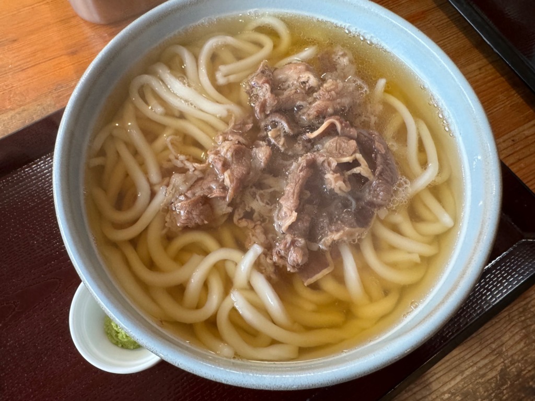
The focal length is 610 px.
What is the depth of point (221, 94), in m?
0.40
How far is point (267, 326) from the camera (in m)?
0.33
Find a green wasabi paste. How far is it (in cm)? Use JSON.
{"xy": [118, 335], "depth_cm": 34.0}
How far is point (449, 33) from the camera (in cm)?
46.1
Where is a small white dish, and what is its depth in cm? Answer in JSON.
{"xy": [100, 341], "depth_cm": 33.5}
